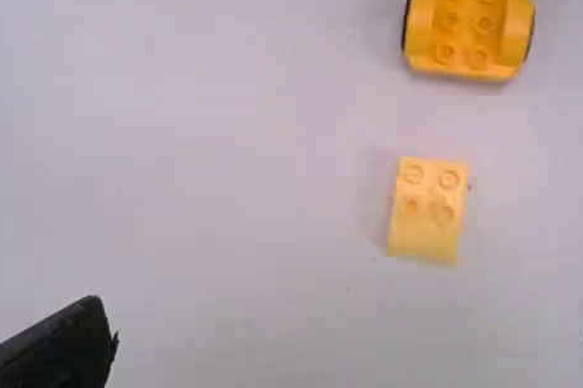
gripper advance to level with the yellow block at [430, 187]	0.123 m
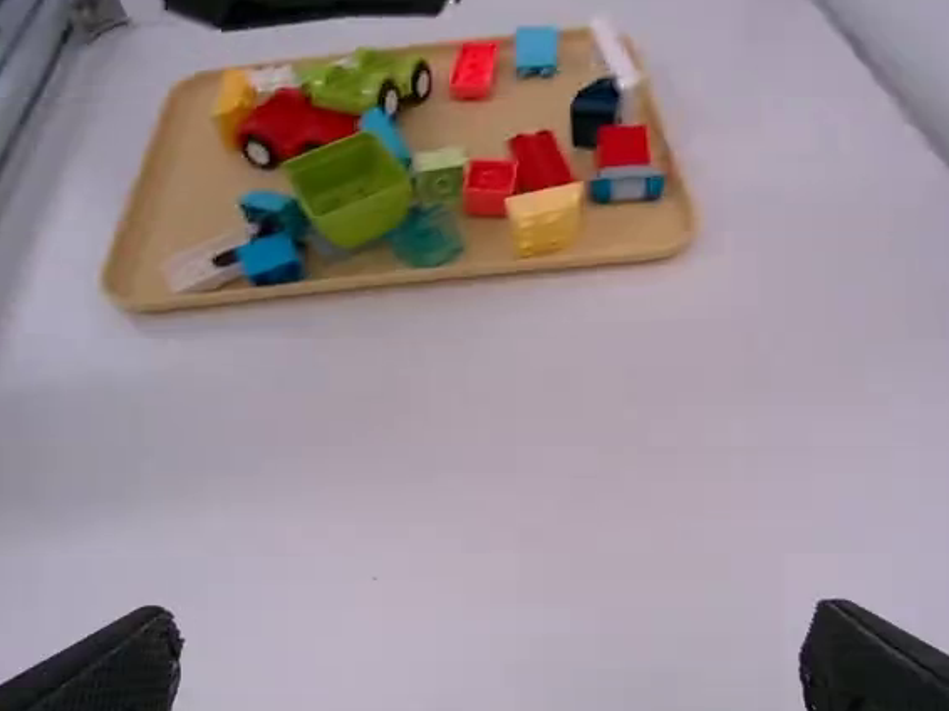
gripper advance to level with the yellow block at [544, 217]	0.329 m
